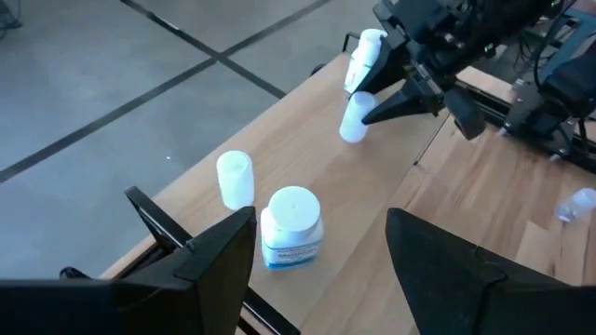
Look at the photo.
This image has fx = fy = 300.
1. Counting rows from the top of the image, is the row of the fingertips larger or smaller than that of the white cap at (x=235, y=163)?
Larger
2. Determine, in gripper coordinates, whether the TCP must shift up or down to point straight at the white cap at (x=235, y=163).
Down
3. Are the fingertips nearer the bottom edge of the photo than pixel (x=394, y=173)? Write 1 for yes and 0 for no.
1
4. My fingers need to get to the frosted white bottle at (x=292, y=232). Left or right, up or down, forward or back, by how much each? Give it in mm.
Left: 16 millimeters / down: 62 millimeters / forward: 94 millimeters
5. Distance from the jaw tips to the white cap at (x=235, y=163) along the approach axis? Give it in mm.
166 millimeters
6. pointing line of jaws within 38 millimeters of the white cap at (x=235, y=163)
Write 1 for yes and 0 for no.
0
